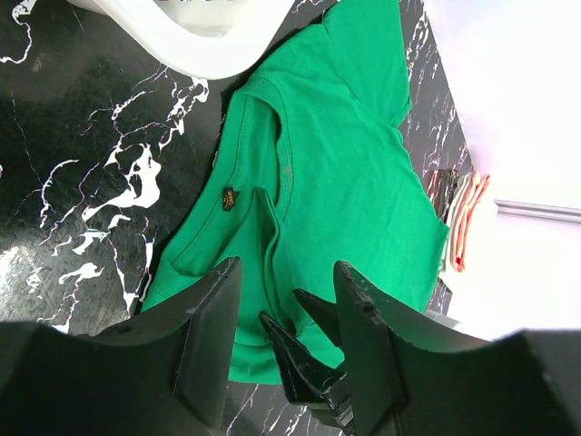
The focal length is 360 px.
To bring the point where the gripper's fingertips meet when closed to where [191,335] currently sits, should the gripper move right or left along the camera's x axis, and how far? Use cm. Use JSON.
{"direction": "left", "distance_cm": 2.0}

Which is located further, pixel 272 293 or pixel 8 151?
pixel 272 293

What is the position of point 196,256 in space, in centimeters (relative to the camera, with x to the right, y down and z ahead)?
(-7.0, 2.6, 26.0)

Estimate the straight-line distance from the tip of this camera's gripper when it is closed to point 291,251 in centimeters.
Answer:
19.7

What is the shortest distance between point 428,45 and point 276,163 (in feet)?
1.238

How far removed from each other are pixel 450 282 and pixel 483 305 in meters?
0.200

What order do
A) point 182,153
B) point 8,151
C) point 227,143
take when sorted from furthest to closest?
1. point 227,143
2. point 182,153
3. point 8,151

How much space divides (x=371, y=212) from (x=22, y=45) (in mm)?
388

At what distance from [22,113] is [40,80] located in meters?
0.019

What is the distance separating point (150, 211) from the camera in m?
0.230

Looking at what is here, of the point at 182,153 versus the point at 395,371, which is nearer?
the point at 395,371

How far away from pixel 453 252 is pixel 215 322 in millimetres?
712

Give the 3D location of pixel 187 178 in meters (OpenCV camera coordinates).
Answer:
(-0.073, -0.030, 0.247)

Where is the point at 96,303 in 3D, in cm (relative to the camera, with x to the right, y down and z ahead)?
(-11.8, 5.0, 21.3)

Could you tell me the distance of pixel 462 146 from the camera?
29.79 inches

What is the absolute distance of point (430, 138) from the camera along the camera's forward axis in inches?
23.62

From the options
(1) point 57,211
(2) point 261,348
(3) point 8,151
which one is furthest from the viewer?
(2) point 261,348

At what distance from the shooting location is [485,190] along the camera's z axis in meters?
0.724

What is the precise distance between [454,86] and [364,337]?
0.668m

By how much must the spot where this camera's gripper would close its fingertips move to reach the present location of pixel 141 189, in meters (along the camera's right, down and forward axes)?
(-0.093, -0.040, 0.073)

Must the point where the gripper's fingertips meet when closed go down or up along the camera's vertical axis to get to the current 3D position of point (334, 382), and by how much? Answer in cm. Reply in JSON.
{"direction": "down", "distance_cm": 8.6}

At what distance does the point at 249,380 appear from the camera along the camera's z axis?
1.043ft

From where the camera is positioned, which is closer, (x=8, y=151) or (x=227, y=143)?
(x=8, y=151)

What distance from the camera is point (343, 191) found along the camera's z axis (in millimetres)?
405

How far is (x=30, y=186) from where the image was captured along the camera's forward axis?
177 millimetres

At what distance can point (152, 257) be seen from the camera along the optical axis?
23.6 centimetres

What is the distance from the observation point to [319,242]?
381mm
